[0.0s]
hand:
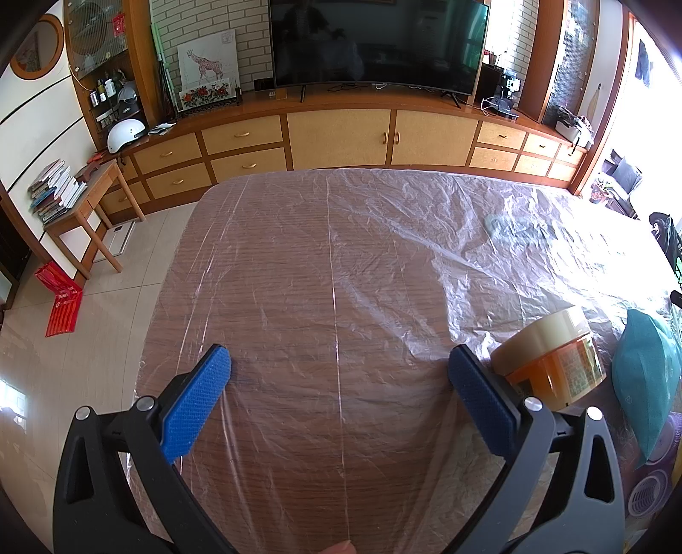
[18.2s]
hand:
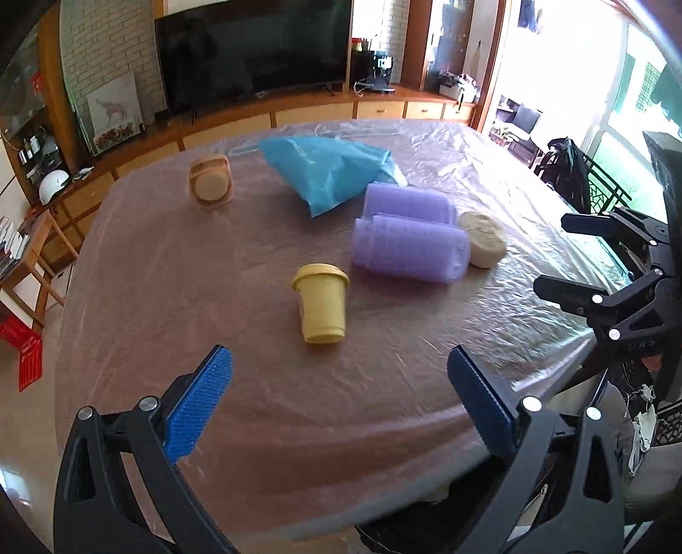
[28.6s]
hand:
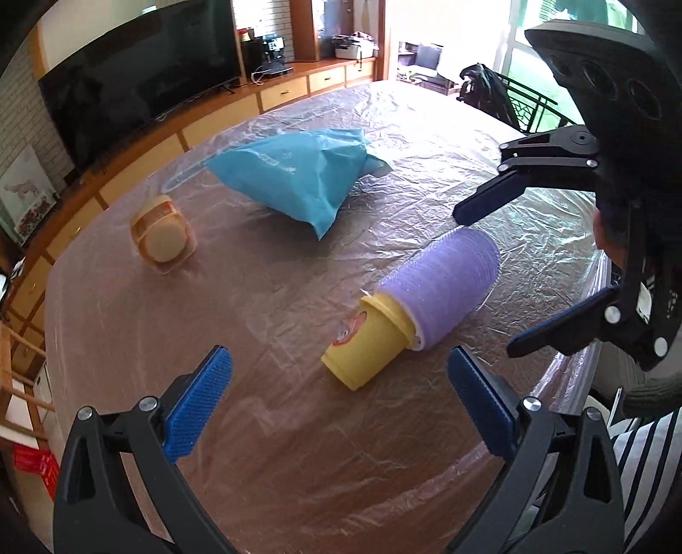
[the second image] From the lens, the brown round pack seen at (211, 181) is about 21cm away.
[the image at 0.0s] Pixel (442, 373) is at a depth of 11cm.
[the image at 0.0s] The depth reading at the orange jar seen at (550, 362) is 7cm.
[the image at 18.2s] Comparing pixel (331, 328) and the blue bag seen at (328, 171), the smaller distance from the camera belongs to pixel (331, 328).
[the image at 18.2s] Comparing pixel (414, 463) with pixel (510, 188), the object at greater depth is pixel (510, 188).
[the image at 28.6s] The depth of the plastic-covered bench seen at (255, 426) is 12cm.
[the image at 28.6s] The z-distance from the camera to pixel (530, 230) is 19cm.
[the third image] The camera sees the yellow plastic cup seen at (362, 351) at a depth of 11cm.
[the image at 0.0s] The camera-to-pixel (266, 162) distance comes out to 131cm.
